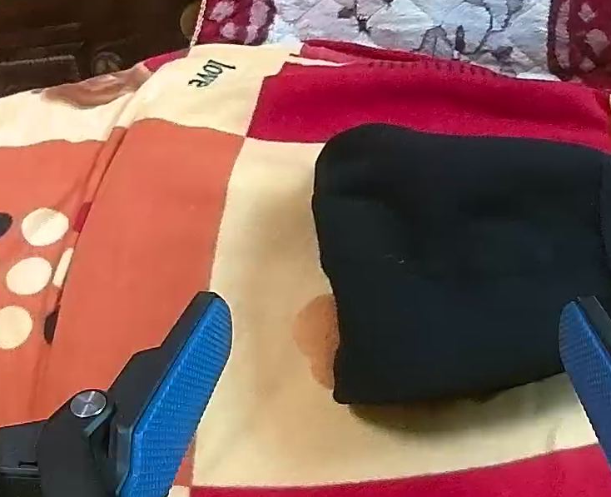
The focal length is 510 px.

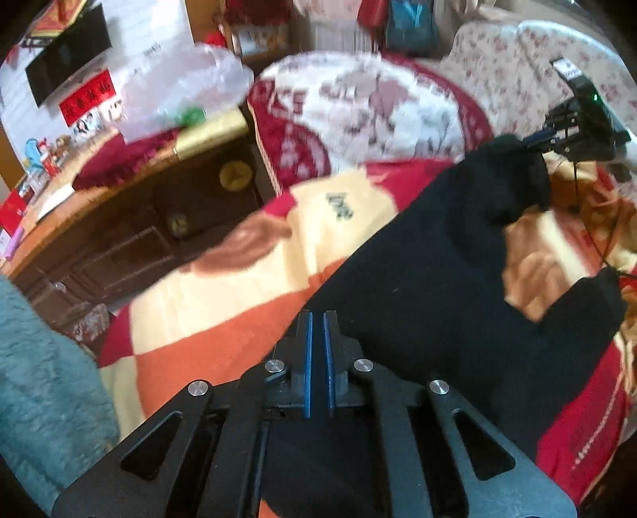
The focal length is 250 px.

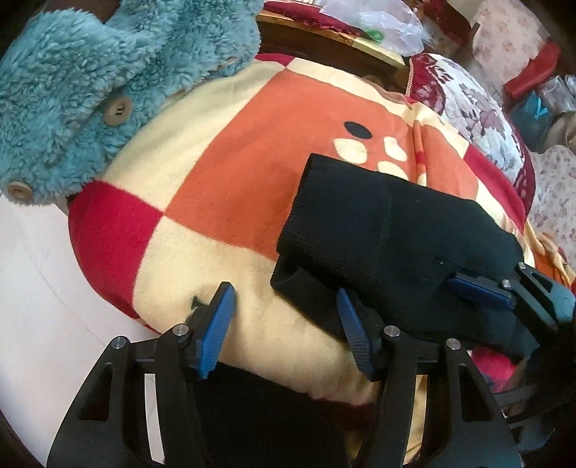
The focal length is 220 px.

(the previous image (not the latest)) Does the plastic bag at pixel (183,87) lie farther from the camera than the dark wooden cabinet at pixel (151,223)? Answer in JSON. {"value": false}
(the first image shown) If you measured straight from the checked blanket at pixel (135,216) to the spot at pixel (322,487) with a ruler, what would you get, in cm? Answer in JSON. {"value_cm": 19.6}
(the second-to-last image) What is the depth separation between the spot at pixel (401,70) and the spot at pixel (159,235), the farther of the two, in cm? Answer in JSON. {"value_cm": 13.9}
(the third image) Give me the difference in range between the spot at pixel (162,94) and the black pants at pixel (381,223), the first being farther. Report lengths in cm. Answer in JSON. {"value_cm": 2.0}
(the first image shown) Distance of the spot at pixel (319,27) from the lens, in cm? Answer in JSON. {"value_cm": 48.4}
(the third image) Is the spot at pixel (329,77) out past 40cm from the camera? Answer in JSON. {"value": false}
